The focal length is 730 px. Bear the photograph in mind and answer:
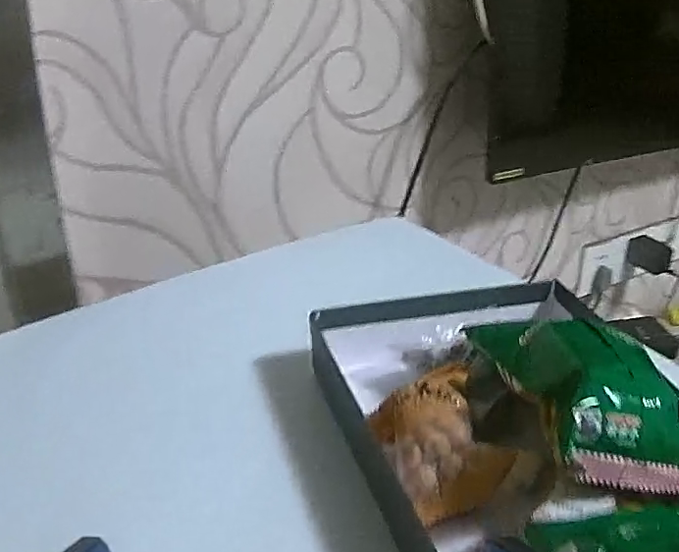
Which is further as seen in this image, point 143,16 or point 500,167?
point 500,167

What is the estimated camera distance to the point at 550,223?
3.251ft

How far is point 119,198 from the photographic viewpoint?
2.133 feet

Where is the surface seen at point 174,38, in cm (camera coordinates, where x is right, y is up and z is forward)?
(-14.4, 21.6, 62.1)

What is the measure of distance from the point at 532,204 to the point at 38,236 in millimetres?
641

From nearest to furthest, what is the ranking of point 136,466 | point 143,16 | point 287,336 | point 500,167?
1. point 136,466
2. point 287,336
3. point 143,16
4. point 500,167

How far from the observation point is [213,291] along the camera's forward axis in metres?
0.56

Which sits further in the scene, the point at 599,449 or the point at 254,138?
the point at 254,138

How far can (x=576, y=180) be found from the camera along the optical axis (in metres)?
0.96

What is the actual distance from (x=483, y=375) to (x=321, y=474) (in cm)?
9.8

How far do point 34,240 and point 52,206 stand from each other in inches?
1.25

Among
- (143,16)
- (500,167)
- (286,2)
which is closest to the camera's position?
(143,16)

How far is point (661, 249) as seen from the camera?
1082mm

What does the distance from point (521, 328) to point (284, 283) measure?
24.3 cm

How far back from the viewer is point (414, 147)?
2.672ft

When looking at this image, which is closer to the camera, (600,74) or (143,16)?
(143,16)

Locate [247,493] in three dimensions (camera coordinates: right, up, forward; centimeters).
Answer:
(-4.6, -10.9, 35.4)

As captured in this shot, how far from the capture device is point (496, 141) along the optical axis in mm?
764

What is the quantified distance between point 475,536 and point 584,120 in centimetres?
63.2

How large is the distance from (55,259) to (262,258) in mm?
174

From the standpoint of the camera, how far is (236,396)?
17.00 inches

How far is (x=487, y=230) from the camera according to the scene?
0.93m

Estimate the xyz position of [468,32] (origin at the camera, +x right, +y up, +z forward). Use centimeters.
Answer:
(14.7, 27.9, 79.3)
